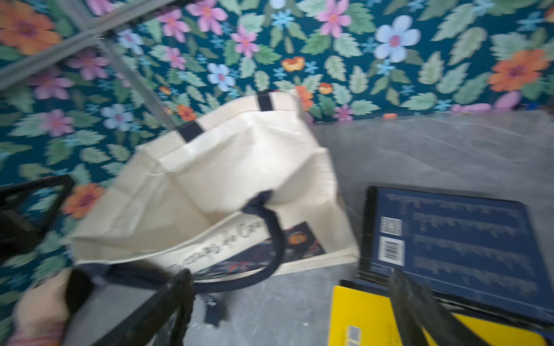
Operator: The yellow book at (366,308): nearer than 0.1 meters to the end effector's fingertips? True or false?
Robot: false
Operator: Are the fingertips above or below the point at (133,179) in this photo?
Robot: below
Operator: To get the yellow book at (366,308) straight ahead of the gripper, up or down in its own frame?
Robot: down
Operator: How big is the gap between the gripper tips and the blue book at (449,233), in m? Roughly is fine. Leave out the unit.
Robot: 0.31
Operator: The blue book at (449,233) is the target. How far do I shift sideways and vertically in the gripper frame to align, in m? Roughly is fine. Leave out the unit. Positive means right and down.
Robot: [0.24, 0.12]
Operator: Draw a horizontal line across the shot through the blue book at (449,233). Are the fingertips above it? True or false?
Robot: false
